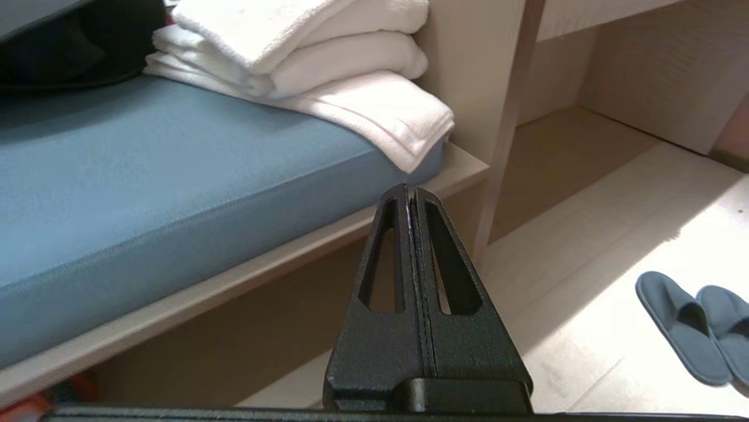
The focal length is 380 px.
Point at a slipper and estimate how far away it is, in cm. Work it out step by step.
Pixel: (672, 306)
Edges: (667, 340), (704, 314)
Size in pixels = √((704 - 667)² + (340 - 314)²) = 45 px
Physical size ≈ 9.6 cm
Distance from the camera = focal length · physical size / size in pixels = 380 · 9.6 / 45 = 81.1 cm
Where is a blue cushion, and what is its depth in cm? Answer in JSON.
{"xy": [167, 176], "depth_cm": 38.9}
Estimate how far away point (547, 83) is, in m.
1.467
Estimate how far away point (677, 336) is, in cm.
80.9
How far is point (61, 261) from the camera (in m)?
0.314
